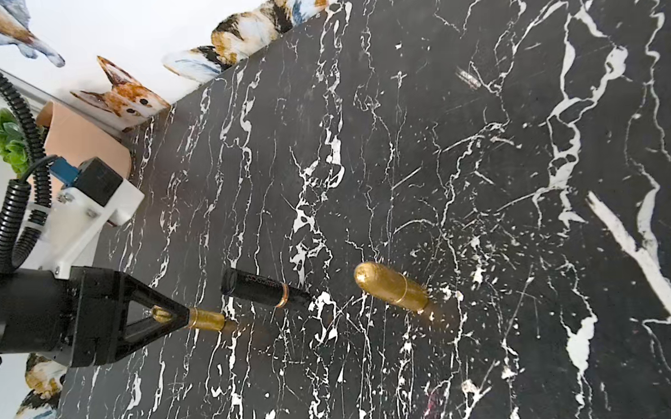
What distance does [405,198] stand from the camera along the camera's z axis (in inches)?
12.06

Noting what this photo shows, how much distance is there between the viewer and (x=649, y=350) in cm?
17.9

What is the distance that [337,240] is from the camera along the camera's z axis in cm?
33.7

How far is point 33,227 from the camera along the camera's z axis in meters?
0.247

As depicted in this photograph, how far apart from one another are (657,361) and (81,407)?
0.664m

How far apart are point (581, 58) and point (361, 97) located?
18.3 centimetres

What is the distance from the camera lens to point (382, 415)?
0.832 feet

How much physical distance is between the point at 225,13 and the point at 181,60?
121 millimetres

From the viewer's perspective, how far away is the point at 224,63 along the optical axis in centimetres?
60.4

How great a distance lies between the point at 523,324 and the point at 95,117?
2.630 ft

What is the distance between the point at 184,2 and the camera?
0.524 meters

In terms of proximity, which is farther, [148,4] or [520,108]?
[148,4]

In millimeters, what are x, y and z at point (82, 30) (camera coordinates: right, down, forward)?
(-353, -229, 583)

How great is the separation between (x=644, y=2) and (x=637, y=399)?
0.222 m

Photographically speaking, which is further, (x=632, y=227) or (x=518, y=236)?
(x=518, y=236)

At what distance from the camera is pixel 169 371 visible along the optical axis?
426mm

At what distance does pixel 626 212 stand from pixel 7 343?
0.382 meters

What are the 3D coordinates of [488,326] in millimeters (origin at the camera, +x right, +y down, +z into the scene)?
(97, 70, 231)

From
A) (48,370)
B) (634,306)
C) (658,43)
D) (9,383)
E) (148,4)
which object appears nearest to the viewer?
(634,306)

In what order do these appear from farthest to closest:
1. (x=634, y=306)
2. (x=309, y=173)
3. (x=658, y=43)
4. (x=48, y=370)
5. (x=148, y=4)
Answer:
1. (x=48, y=370)
2. (x=148, y=4)
3. (x=309, y=173)
4. (x=658, y=43)
5. (x=634, y=306)

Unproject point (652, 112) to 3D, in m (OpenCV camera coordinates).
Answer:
(0.183, -0.051, 0.218)

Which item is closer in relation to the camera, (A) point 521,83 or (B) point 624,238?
(B) point 624,238

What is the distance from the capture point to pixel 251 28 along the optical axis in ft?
1.779
